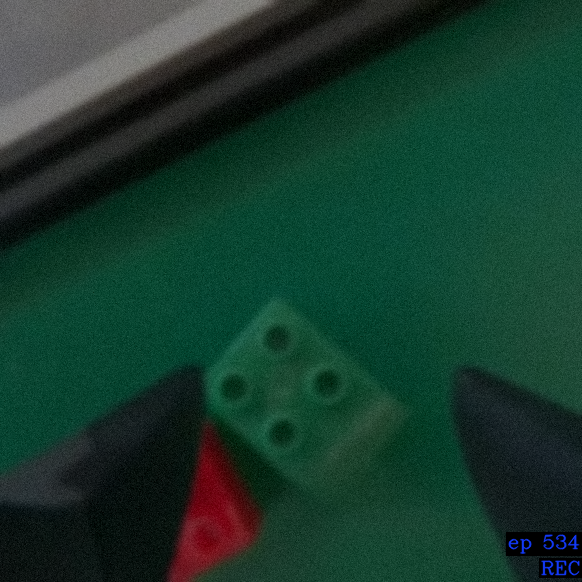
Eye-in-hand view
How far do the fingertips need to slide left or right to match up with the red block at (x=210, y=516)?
2.8 cm to the left
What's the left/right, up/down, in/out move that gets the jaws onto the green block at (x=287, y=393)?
0.9 cm to the left / 1.2 cm down / 1.8 cm forward
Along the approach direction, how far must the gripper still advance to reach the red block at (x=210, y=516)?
0.7 cm
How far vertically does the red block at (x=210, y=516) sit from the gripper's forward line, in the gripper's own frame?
4.0 cm down
